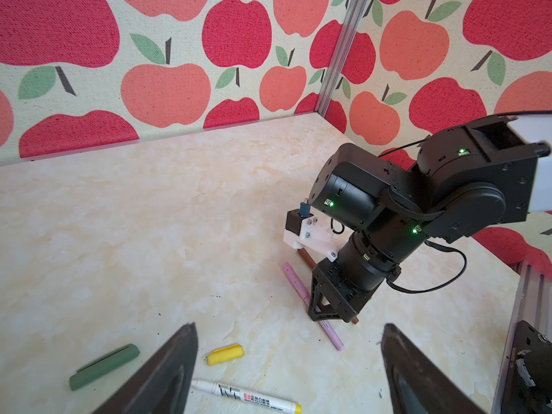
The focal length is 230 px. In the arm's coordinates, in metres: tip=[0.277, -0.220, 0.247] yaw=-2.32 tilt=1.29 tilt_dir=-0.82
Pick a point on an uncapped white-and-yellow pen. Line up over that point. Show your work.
Uncapped white-and-yellow pen: at (249, 395)
Going straight down, the gripper lands: below the image
Gap right in the image ≈ 0.013 m
Gap up in the image ≈ 0.017 m
Image right, in the arm's axes = (cos(yaw), sin(yaw)) = (cos(-2.32), sin(-2.32)) = (-0.681, -0.732)
Image up, in the arm's axes = (-sin(yaw), cos(yaw)) = (0.732, -0.681)
Move = gap right × image right + gap up × image up = 0.013 × (-0.681, -0.732) + 0.017 × (0.732, -0.681) = (0.004, -0.021) m
New position = tip + move = (0.277, -0.220) + (0.004, -0.021) = (0.281, -0.241) m
Length of the move = √(0.004² + (-0.021)²) = 0.021 m
Lined up before the move (within 0.02 m)? 0.021 ≥ 0.02, so no
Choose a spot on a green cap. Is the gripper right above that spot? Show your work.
Green cap: at (105, 368)
Going straight down, the gripper lands: below the image
Gap right in the image ≈ -0.140 m
Gap up in the image ≈ 0.033 m
Image right, in the arm's axes = (cos(yaw), sin(yaw)) = (cos(-2.32), sin(-2.32)) = (-0.681, -0.732)
Image up, in the arm's axes = (-sin(yaw), cos(yaw)) = (0.732, -0.681)
Move = gap right × image right + gap up × image up = -0.140 × (-0.681, -0.732) + 0.033 × (0.732, -0.681) = (0.119, 0.080) m
New position = tip + move = (0.277, -0.220) + (0.119, 0.080) = (0.396, -0.140) m
Length of the move = √(0.119² + 0.080²) = 0.143 m
Lined up (within 0.02 m)? 0.143 ≥ 0.02, so no
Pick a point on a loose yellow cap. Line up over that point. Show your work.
Loose yellow cap: at (225, 354)
Going straight down, the gripper lands: below the image
Gap right in the image ≈ -0.021 m
Gap up in the image ≈ 0.053 m
Image right, in the arm's axes = (cos(yaw), sin(yaw)) = (cos(-2.32), sin(-2.32)) = (-0.681, -0.732)
Image up, in the arm's axes = (-sin(yaw), cos(yaw)) = (0.732, -0.681)
Move = gap right × image right + gap up × image up = -0.021 × (-0.681, -0.732) + 0.053 × (0.732, -0.681) = (0.053, -0.021) m
New position = tip + move = (0.277, -0.220) + (0.053, -0.021) = (0.330, -0.241) m
Length of the move = √(0.053² + (-0.021)²) = 0.057 m
Lined up before the move (within 0.02 m)? 0.057 ≥ 0.02, so no
